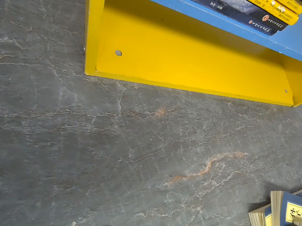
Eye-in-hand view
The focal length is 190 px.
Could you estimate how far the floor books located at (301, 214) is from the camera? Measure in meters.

0.283

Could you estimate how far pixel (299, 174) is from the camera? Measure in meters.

0.362

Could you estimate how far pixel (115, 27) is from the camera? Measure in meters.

0.330

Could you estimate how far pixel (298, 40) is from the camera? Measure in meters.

0.282

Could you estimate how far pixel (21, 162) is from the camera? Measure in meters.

0.232

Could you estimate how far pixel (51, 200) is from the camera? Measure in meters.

0.223

